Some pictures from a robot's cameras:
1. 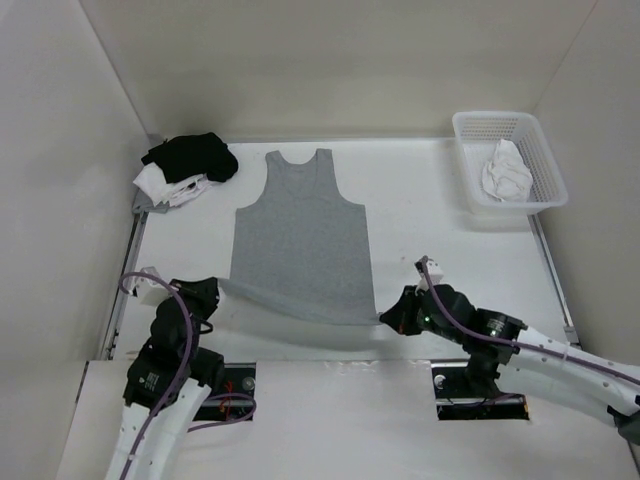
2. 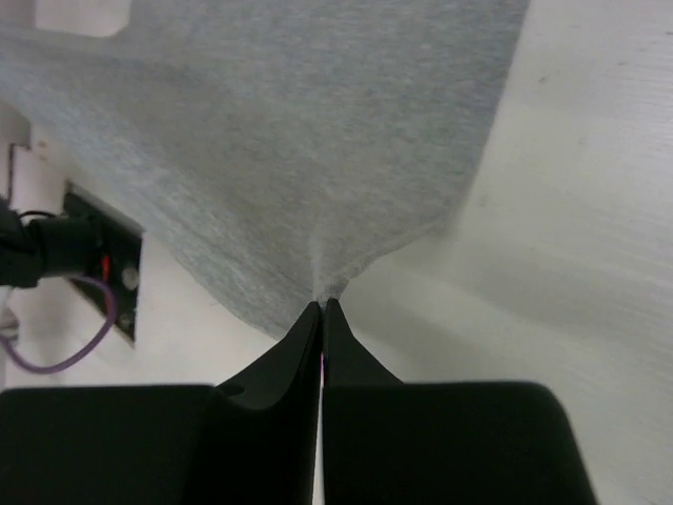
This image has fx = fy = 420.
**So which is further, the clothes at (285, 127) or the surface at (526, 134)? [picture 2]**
clothes at (285, 127)

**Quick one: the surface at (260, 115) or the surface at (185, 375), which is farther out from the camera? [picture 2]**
surface at (185, 375)

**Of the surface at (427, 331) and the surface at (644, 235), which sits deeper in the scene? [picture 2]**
surface at (427, 331)

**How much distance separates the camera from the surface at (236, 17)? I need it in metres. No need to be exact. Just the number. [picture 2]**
0.29

